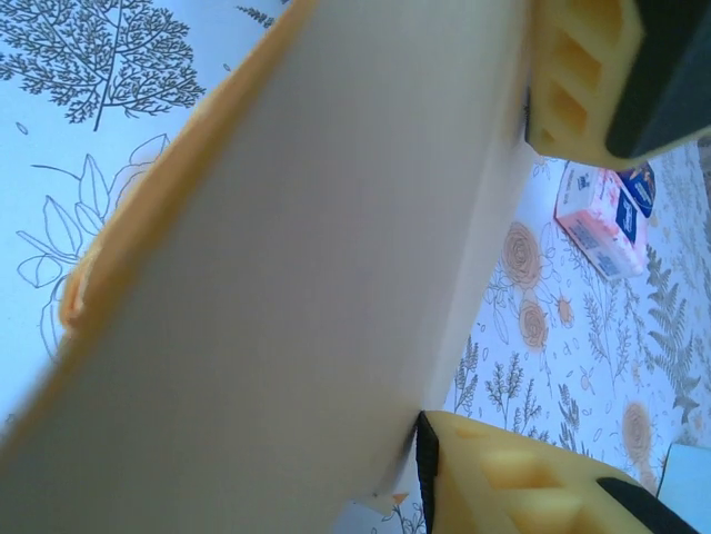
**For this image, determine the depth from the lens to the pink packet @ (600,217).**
0.270 m

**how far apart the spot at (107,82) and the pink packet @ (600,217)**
0.268 m

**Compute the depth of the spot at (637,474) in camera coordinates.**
0.302 m

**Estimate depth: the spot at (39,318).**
0.118 m

